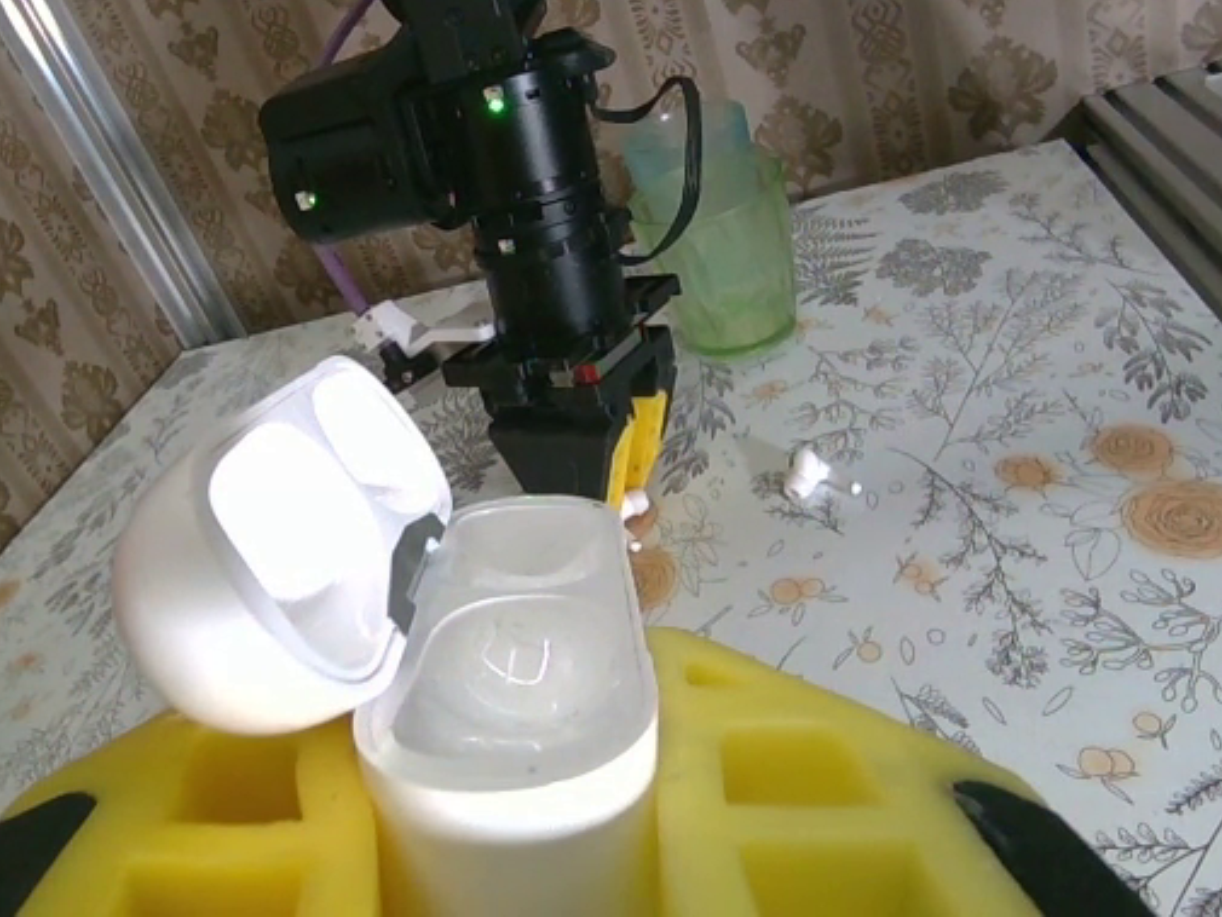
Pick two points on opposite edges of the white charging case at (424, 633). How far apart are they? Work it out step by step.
Physical size: about 3.9 cm
Edge pixels: (200, 446), (648, 821)
Size in pixels = sqrt((648 - 200)^2 + (821 - 446)^2) = 584 px
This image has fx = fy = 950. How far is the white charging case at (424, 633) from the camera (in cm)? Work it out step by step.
Distance = focal length * physical size / size in pixels = 950 * 3.9 / 584 = 6.3 cm
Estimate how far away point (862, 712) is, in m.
0.071
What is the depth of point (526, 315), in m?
0.377
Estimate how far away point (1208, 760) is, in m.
0.258
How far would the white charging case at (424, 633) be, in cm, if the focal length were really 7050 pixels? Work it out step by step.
Distance = focal length * physical size / size in pixels = 7050 * 3.9 / 584 = 47.1 cm
